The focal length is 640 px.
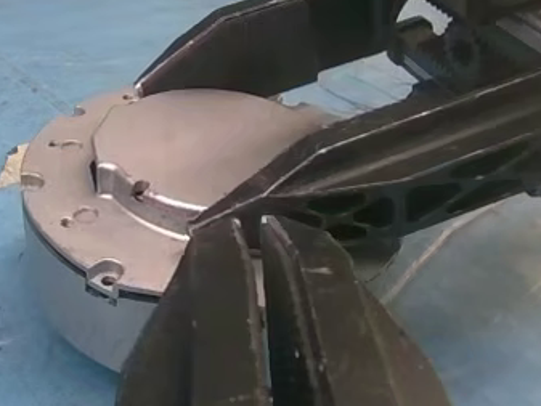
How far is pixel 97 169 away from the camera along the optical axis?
14.0cm

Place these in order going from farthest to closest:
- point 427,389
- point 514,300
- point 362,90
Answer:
point 362,90 > point 514,300 > point 427,389

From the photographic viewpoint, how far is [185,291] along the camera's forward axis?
0.08 metres

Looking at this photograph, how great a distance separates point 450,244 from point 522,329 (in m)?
0.04

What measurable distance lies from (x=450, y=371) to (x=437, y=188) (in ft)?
0.24

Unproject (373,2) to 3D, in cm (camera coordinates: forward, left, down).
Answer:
(17.6, -2.7, -5.4)

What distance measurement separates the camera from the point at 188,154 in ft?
0.47

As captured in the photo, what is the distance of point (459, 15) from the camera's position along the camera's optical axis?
0.483ft

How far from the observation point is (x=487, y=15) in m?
0.14

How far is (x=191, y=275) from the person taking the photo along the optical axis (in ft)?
0.26

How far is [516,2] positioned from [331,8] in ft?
0.17

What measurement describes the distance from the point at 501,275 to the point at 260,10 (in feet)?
0.38

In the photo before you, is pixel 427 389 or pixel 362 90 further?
pixel 362 90

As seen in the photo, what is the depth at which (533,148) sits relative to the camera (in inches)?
4.92

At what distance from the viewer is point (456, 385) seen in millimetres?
168

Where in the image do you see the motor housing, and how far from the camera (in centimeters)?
[92, 302], 12.7 centimeters

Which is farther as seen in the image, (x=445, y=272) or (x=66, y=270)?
(x=445, y=272)

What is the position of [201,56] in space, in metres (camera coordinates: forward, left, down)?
(0.165, 0.018, -0.038)
